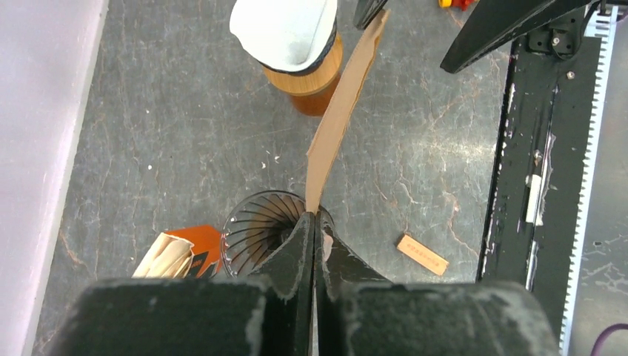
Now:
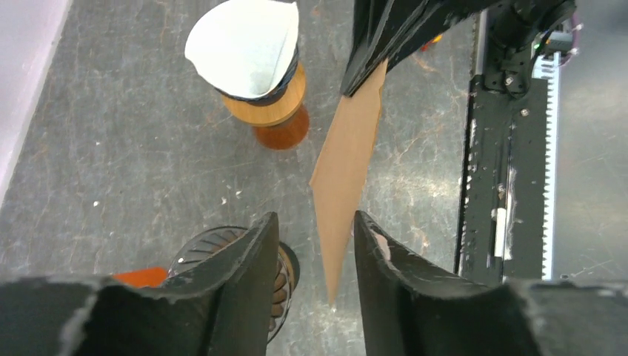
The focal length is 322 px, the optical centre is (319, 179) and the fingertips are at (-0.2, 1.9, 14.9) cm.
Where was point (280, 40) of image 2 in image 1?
[319, 9]
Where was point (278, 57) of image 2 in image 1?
[316, 27]
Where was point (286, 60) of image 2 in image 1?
[325, 32]
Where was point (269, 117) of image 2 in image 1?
[308, 87]
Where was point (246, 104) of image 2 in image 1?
[286, 75]
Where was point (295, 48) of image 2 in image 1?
[334, 20]
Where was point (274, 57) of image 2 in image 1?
[312, 27]
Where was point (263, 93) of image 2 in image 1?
[301, 63]
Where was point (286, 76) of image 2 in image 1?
[326, 47]
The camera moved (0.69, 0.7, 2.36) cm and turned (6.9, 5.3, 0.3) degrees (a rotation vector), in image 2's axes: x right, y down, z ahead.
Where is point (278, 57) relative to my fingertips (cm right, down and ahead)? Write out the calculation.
Match in image 1: (316, 27)
Lens distortion: small
Without the rotation = (316, 27) rotated by (-6.9, -5.3, -0.3) degrees = (286, 72)
Disparity in y = 72 - 57 = 15 px
Pixels from centre = 72 - 179 = -107 px
Depth = (focal length · move down - pixels from centre · move ahead) / disparity = (322 · 0.7 - (-107) · 2.36) / 15 = (225.4 - (-252.52)) / 15 = 477.92 / 15 = 31.9 cm
Right of the camera = (x - centre x) · depth / focal length = (278 - 319) · 31.9 / 322 = -4.1 cm
Down from the camera = (y - centre y) · depth / focal length = (57 - 179) · 31.9 / 322 = -12.1 cm
Offset = (right, down, depth) - fingertips = (-4.1, -12.1, 31.9) - (-0.2, 1.9, 14.9) = (-3.9, -14.0, 17.0) cm
Between the fingers? no
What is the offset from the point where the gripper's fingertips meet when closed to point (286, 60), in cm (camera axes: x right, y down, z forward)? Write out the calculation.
Match in image 1: (325, 32)
Lens distortion: small
Without the rotation = (325, 32) rotated by (-6.9, -5.3, -0.3) degrees = (295, 76)
Disparity in y = 76 - 60 = 16 px
Pixels from centre = 76 - 179 = -103 px
Depth = (focal length · move down - pixels from centre · move ahead) / disparity = (322 · 0.7 - (-103) · 2.36) / 16 = (225.4 - (-243.08)) / 16 = 468.48 / 16 = 29.3 cm
Right of the camera = (x - centre x) · depth / focal length = (286 - 319) · 29.3 / 322 = -3.0 cm
Down from the camera = (y - centre y) · depth / focal length = (60 - 179) · 29.3 / 322 = -10.8 cm
Offset = (right, down, depth) - fingertips = (-3.0, -10.8, 29.3) - (-0.2, 1.9, 14.9) = (-2.8, -12.7, 14.4) cm
Between the fingers? no
